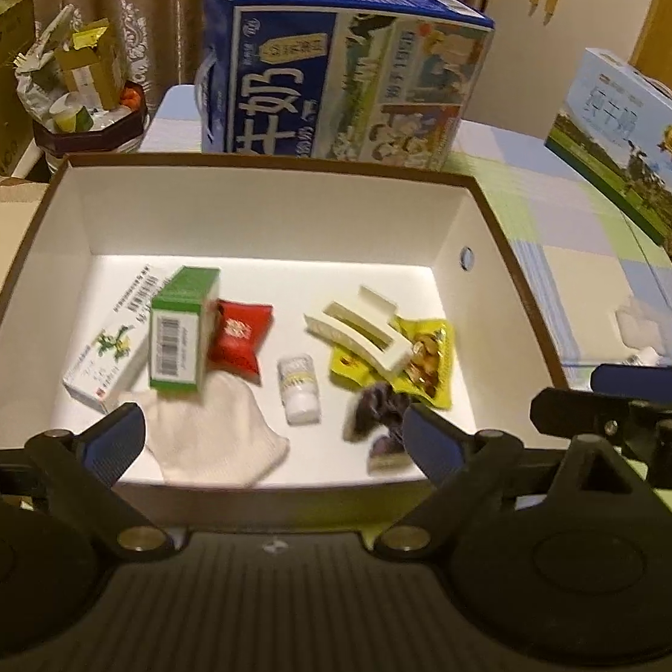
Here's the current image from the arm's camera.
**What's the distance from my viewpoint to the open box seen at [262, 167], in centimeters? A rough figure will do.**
34 cm

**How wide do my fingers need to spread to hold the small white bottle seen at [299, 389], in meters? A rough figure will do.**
0.03 m

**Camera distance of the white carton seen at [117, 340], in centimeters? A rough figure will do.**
32 cm

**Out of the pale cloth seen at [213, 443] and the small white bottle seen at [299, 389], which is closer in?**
The pale cloth

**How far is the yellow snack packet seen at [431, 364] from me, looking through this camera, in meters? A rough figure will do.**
0.35 m

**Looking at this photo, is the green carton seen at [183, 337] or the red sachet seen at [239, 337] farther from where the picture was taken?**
The red sachet

